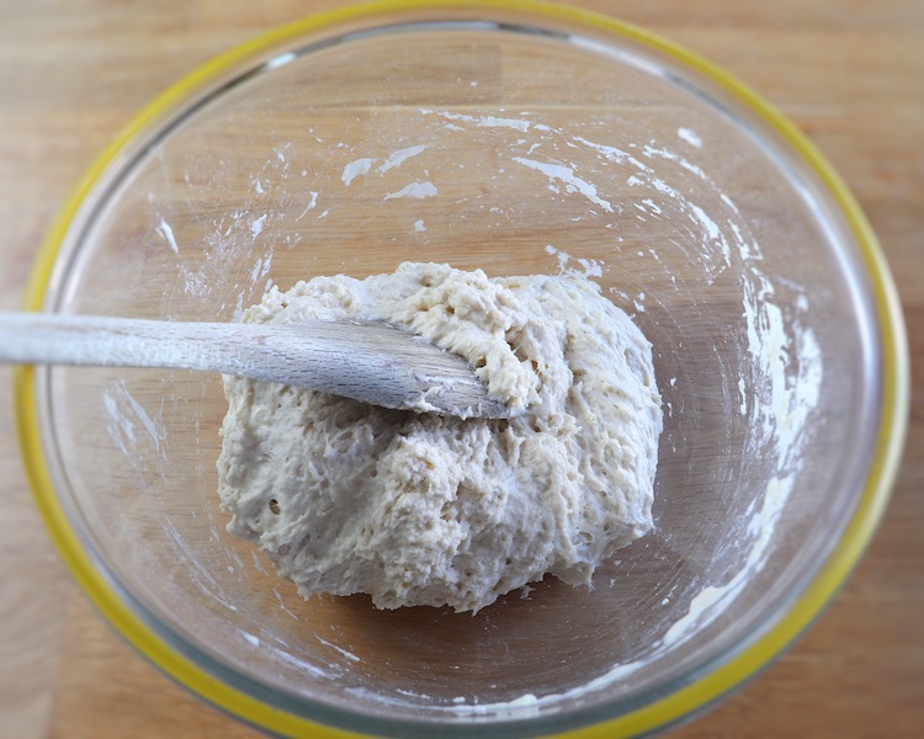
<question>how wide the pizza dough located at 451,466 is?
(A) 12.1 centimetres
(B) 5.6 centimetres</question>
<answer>(A) 12.1 centimetres</answer>
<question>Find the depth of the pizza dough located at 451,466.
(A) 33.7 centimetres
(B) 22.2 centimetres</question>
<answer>(A) 33.7 centimetres</answer>
